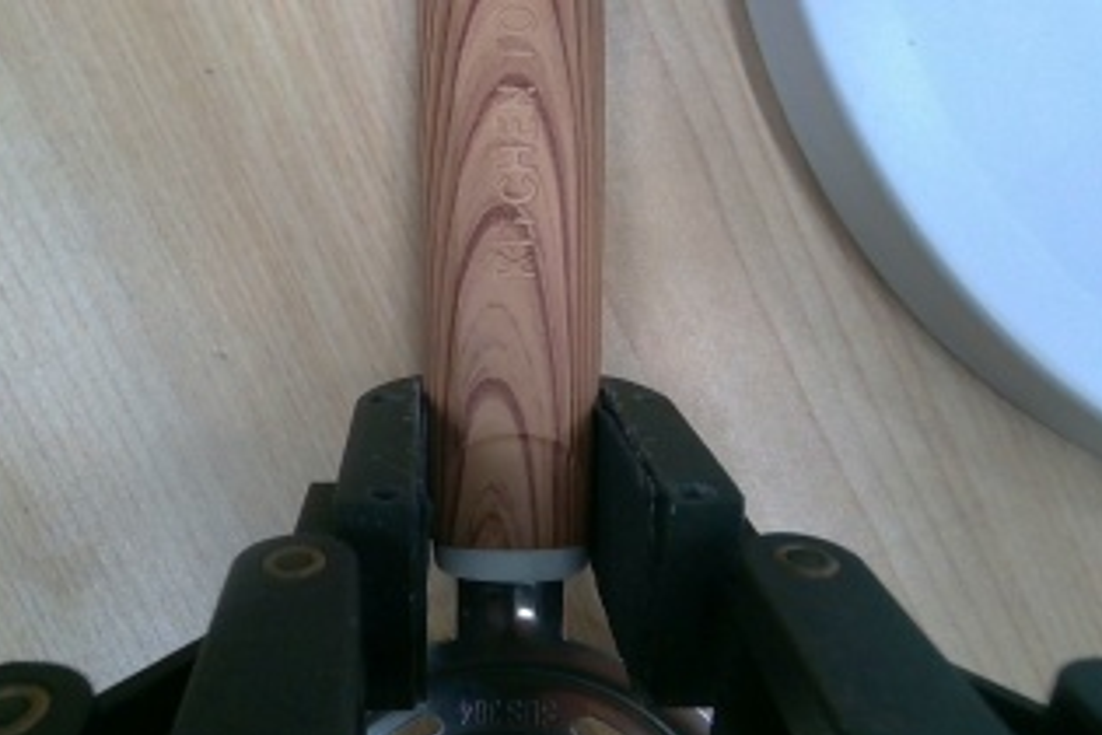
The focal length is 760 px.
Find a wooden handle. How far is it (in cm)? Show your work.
Pixel: (512, 50)
Edges: (428, 274), (596, 274)
Size in the image = 596 − 428 = 168 px
True size ≈ 1.9 cm
Depth = focal length × true size / size in the image = 760 × 1.9 / 168 = 8.6 cm
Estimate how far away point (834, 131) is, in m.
0.099
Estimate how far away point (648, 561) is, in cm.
7.4
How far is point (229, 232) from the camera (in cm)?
10.6
